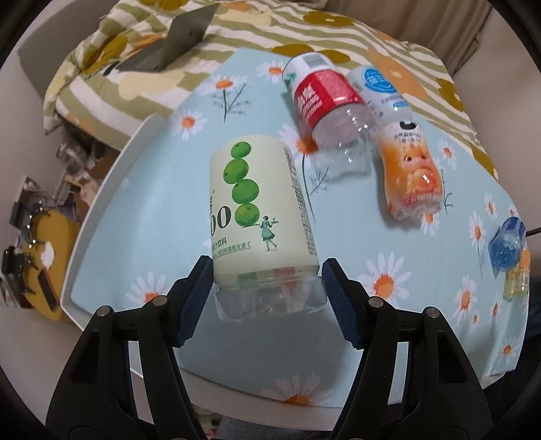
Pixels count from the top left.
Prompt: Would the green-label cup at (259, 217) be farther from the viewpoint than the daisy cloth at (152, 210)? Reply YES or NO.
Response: NO

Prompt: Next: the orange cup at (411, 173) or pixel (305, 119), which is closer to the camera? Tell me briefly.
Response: Should be the orange cup at (411, 173).

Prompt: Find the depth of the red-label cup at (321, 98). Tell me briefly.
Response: Somewhere near 6.2 inches.

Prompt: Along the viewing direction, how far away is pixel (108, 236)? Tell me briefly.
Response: Maybe 5.4 inches.

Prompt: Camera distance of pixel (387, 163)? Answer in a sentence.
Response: That's 6.6 inches.

